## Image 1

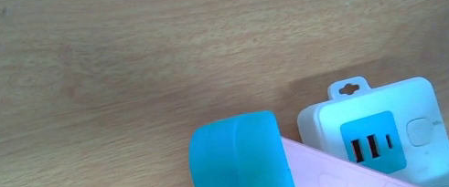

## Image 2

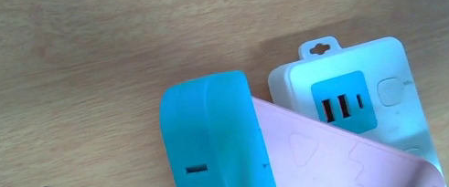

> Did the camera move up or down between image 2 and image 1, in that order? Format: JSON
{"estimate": "up"}
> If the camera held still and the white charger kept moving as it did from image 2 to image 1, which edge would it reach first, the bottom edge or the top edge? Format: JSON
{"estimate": "the bottom edge"}
